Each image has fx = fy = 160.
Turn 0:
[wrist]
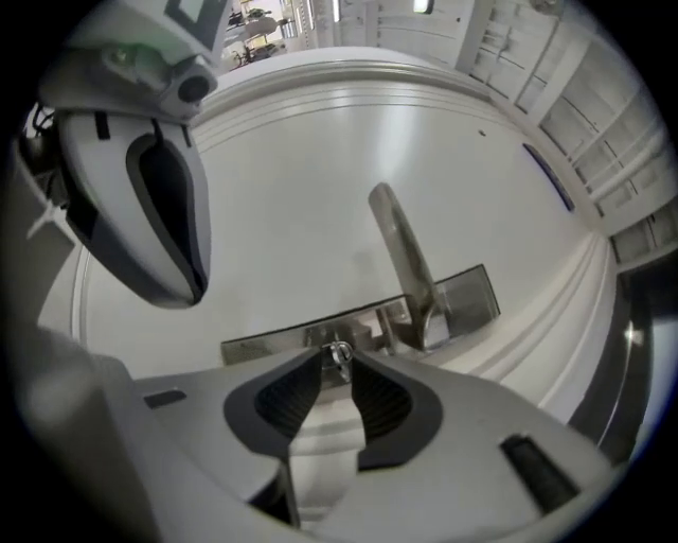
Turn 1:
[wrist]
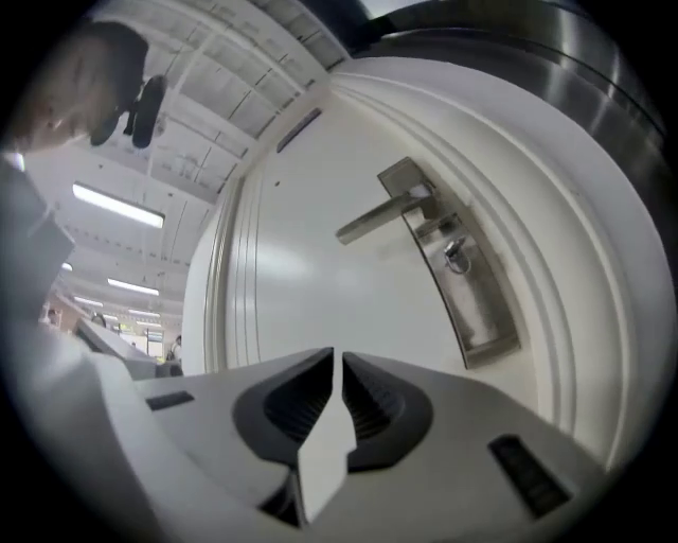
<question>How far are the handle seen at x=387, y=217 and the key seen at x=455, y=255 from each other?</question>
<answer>9.4 cm</answer>
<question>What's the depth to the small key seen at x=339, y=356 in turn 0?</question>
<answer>13.6 cm</answer>
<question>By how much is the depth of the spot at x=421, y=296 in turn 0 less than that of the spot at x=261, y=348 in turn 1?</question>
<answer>26.6 cm</answer>
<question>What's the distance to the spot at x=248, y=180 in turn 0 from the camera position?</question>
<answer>21.5 cm</answer>
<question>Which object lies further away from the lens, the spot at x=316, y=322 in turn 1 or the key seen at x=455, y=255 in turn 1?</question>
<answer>the spot at x=316, y=322 in turn 1</answer>
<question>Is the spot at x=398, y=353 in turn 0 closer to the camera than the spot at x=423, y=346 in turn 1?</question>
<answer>yes</answer>
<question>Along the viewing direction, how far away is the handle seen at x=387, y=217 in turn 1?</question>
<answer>17.4 cm</answer>
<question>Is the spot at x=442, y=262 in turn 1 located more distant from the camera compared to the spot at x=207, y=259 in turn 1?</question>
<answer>no</answer>
